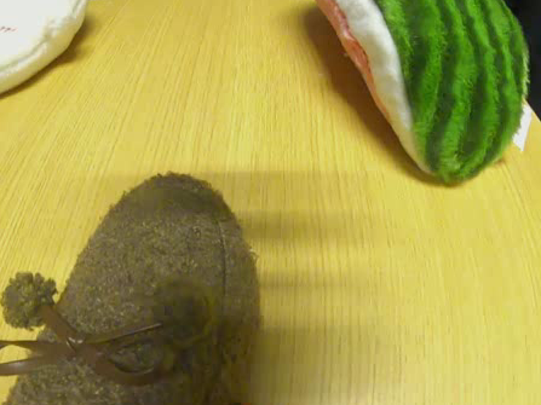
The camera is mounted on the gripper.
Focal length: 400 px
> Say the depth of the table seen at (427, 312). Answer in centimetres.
approx. 20.3 cm
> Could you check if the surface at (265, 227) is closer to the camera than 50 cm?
yes
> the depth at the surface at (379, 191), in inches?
approx. 9.8 in
